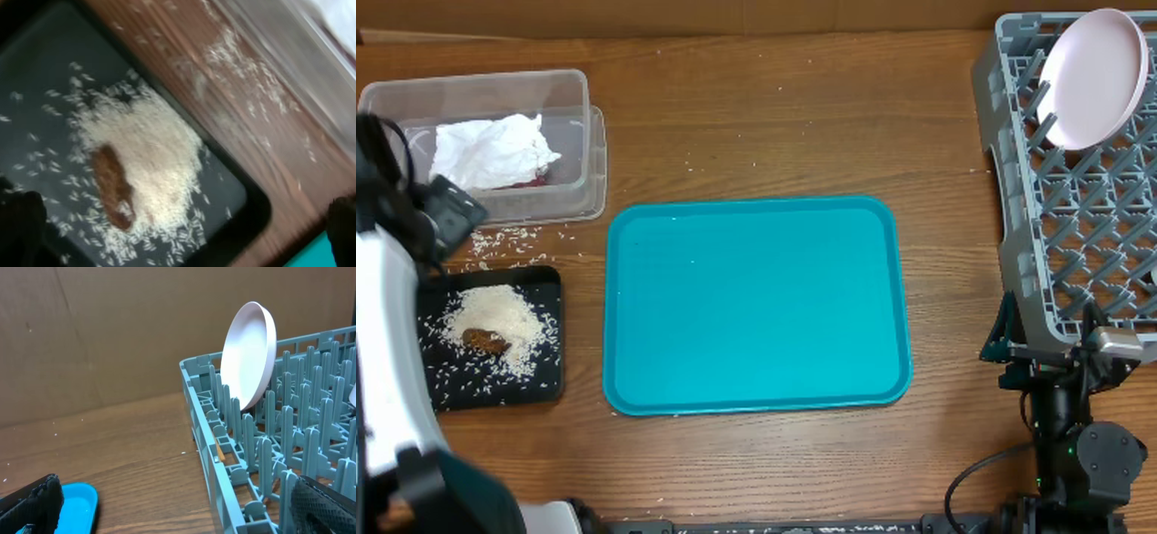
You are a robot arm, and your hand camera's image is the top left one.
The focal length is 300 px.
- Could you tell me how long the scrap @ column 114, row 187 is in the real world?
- I'd guess 7.9 cm.
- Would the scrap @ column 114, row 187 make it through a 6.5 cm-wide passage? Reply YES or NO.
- YES
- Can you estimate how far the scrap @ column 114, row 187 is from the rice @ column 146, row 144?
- Roughly 4.7 cm in a straight line.
